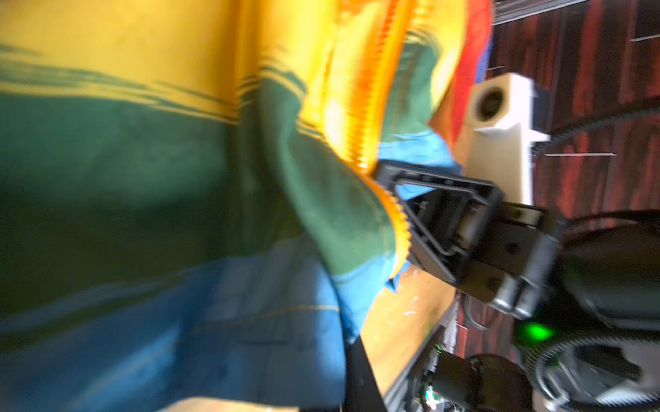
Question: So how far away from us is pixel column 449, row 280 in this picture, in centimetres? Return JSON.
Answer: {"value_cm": 14.6}

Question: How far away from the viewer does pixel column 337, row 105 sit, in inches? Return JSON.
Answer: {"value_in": 4.1}

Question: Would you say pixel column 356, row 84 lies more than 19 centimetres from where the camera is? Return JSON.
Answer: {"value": false}

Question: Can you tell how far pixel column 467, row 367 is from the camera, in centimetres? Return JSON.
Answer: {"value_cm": 36.3}

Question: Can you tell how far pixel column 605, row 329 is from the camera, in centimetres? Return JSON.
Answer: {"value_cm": 16.2}

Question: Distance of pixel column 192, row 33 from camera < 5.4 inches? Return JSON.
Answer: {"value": true}

